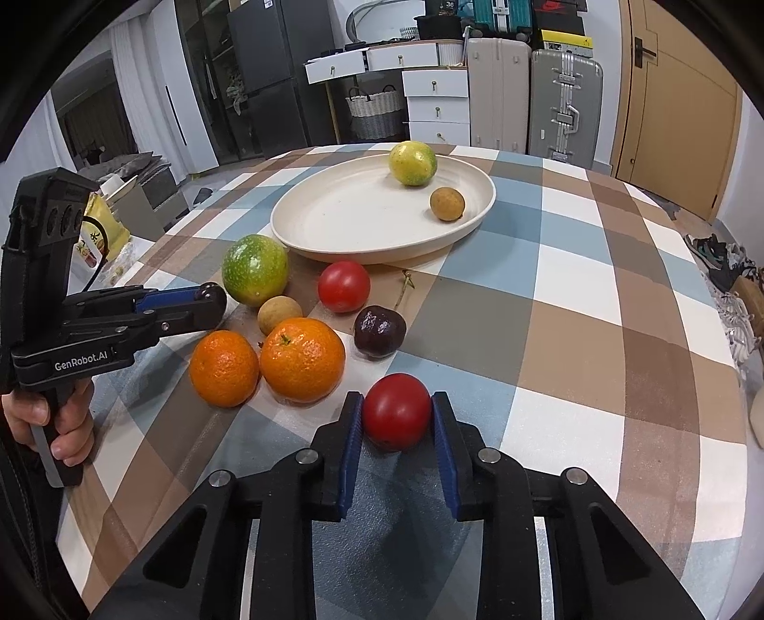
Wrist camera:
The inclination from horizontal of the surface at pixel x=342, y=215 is 1°.
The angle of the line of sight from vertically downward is 43°.
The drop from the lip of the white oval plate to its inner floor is 2.4 cm.
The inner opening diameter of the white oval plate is 18.5 cm.
